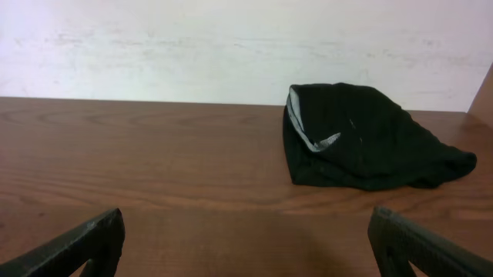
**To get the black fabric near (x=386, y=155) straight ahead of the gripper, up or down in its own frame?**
down

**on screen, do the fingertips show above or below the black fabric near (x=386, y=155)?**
below

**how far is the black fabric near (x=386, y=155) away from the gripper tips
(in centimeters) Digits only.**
37.5

